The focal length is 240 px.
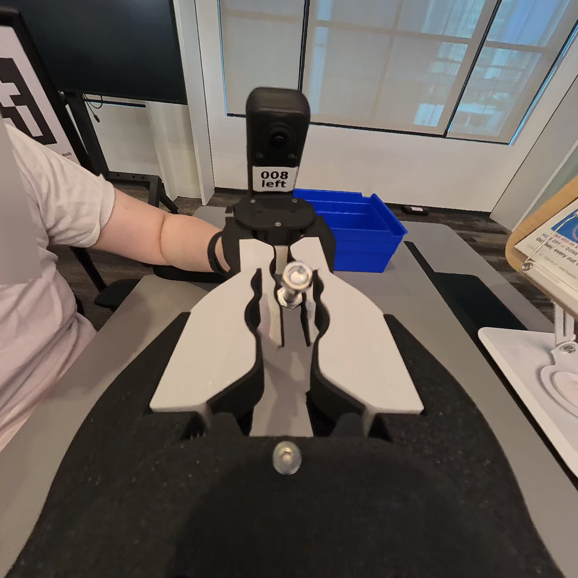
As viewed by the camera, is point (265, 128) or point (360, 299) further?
point (265, 128)

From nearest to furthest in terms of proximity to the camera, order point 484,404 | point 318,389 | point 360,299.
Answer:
point 318,389
point 360,299
point 484,404

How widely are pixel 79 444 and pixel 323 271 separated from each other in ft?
0.34

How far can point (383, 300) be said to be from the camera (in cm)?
45.3

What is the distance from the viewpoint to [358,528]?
1.59 inches

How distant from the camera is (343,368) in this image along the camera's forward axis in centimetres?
7.2

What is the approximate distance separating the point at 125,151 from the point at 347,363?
3368mm

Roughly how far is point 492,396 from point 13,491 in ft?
1.73

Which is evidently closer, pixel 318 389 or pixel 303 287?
pixel 318 389

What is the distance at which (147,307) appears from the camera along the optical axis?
39.7 centimetres

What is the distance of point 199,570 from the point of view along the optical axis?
3.6 centimetres

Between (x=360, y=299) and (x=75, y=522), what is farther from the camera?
(x=360, y=299)

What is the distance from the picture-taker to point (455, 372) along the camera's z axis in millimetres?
345

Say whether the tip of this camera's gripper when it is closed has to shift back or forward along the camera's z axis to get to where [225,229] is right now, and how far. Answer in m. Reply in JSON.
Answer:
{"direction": "forward", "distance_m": 0.059}

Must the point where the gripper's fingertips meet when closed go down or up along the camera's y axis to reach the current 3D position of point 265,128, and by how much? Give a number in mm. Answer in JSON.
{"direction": "up", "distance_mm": 103}

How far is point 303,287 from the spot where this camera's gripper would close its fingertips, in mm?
17

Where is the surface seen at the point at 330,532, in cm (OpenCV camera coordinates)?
(0.7, 4.0, 4.0)

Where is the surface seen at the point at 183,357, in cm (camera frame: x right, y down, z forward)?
(-3.2, 2.1, 7.4)

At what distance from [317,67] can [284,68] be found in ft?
1.00

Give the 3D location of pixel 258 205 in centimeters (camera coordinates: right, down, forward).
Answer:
(-2.8, -7.6, 22.1)

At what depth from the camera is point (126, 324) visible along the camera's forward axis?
0.37m

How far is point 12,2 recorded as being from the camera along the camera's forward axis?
1.06 meters

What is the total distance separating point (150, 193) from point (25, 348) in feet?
5.25

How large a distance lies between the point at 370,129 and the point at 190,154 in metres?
1.83

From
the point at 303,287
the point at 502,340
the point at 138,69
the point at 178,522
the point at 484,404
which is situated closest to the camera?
the point at 178,522

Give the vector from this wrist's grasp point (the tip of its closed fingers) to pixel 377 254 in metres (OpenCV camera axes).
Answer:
(0.179, -0.060, 0.342)

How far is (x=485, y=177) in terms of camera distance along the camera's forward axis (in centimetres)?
271.6
